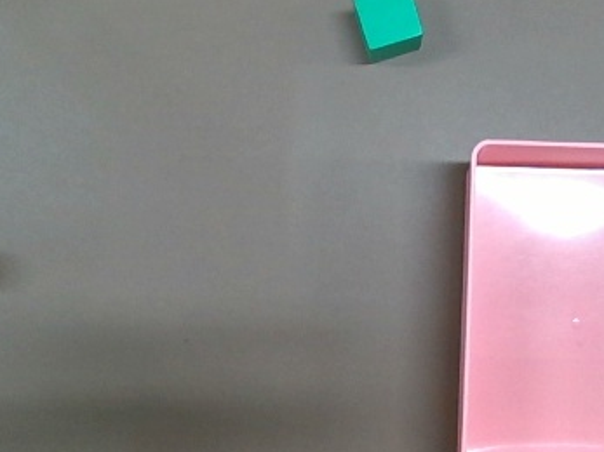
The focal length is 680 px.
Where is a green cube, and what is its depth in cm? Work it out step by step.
Position in the image: (387, 16)
Edge pixels: (361, 28), (416, 12)
Size in pixels = √((416 - 361)² + (28 - 12)²) = 57 px
True size ≈ 5.0 cm
Depth = focal length × true size / size in pixels = 680 × 5.0 / 57 = 59.6 cm
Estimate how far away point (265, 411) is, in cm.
65.9
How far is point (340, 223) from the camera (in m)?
0.642
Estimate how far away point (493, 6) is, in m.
0.621
